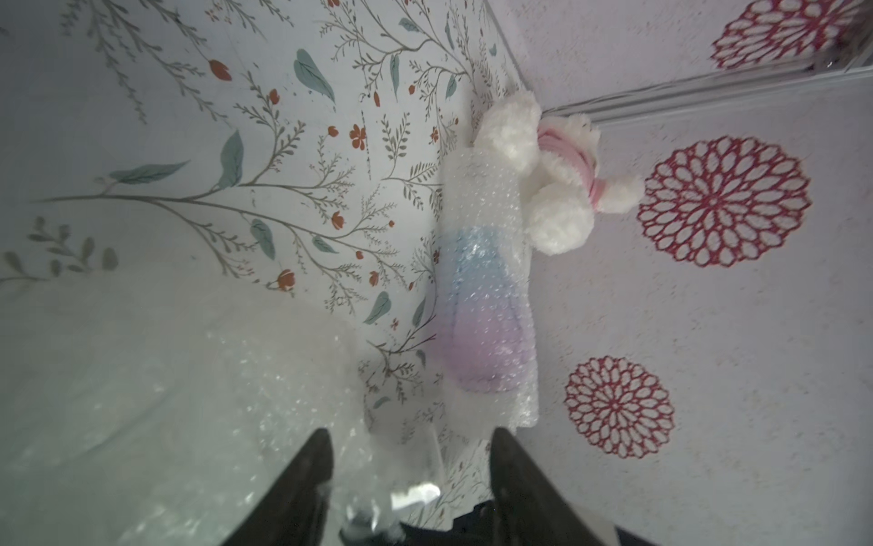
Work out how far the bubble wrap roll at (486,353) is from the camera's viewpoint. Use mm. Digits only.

283

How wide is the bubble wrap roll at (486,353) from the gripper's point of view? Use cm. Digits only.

8.9

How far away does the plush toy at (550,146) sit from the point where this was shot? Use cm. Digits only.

42.3

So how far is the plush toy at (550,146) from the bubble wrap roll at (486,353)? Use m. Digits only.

0.298

